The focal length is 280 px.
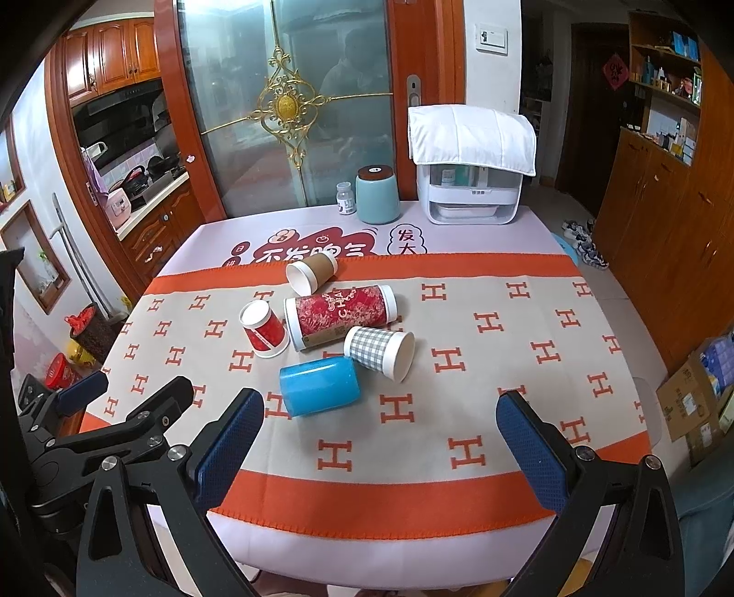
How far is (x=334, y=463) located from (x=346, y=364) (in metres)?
0.139

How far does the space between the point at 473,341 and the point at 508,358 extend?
67mm

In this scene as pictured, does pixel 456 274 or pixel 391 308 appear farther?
pixel 456 274

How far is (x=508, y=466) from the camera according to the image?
311mm

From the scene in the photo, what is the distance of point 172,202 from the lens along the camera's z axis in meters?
1.458

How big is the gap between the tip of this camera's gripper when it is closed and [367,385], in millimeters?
297

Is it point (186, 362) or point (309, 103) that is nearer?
point (186, 362)

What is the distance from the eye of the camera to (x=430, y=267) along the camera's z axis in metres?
0.590

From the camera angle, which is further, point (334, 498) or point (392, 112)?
point (392, 112)

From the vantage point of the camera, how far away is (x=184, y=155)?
667mm

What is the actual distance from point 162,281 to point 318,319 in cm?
61.1

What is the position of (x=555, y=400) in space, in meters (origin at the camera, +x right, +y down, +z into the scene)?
(0.276, 0.133, 0.365)

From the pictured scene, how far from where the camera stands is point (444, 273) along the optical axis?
57.4 cm

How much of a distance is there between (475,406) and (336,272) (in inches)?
15.40

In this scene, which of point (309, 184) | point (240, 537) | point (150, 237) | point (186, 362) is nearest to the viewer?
point (240, 537)

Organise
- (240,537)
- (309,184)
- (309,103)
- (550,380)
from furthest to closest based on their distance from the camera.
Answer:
1. (309,184)
2. (309,103)
3. (550,380)
4. (240,537)

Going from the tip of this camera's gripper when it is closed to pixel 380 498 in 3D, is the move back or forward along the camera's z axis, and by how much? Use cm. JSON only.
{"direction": "forward", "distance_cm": 17.5}

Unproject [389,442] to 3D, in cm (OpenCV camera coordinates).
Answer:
(1.4, 17.4, 35.5)

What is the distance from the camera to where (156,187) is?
1.304m

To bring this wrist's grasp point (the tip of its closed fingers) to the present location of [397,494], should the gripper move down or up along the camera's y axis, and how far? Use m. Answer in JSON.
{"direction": "down", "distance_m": 0.192}

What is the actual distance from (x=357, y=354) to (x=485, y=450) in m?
0.229

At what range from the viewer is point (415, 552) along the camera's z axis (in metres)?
0.250

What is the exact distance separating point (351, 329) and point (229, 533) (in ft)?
1.199

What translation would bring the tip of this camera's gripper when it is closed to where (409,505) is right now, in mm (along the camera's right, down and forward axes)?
(37, 203, 165)

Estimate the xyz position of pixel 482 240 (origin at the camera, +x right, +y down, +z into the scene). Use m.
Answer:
(0.257, -0.185, 0.649)

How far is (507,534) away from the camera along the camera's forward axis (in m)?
0.247

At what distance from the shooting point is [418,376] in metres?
0.421
